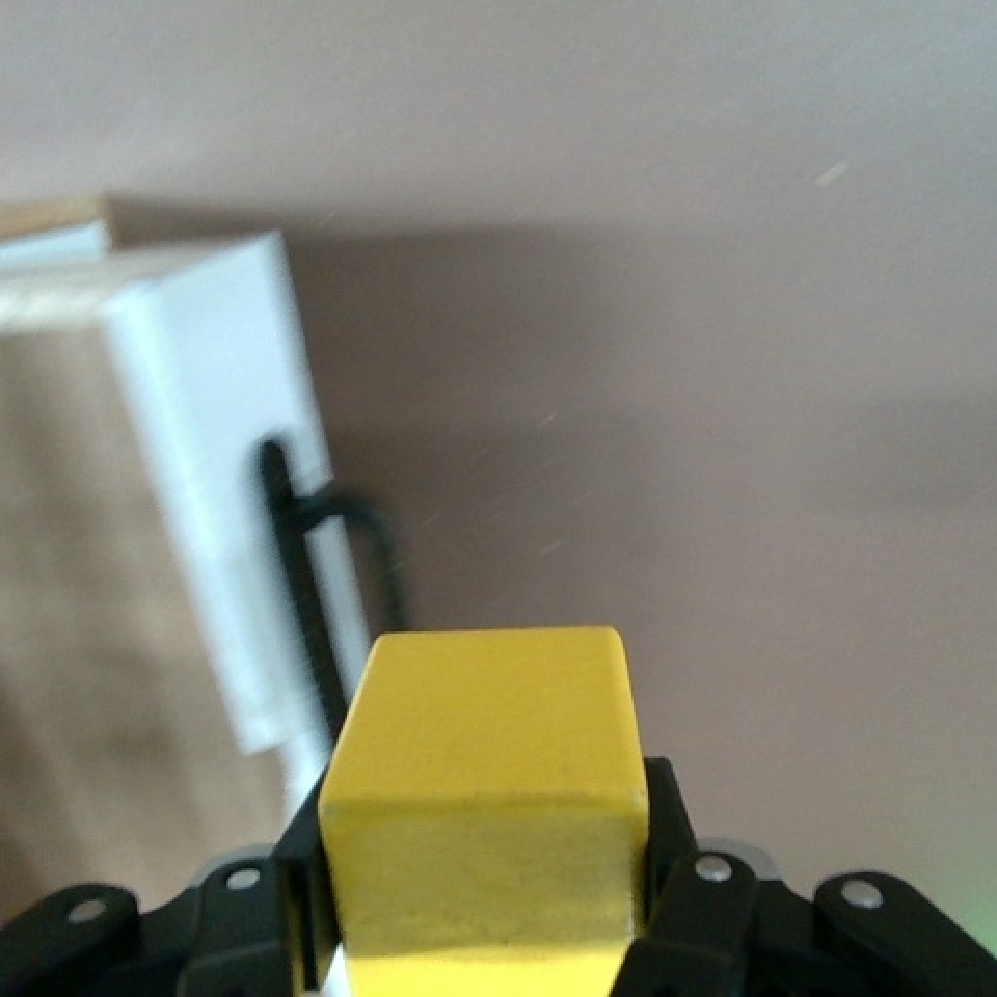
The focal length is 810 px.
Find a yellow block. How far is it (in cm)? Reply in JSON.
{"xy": [484, 798], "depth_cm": 12.3}
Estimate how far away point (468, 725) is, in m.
0.137
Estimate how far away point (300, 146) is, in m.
0.350
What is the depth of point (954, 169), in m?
0.326
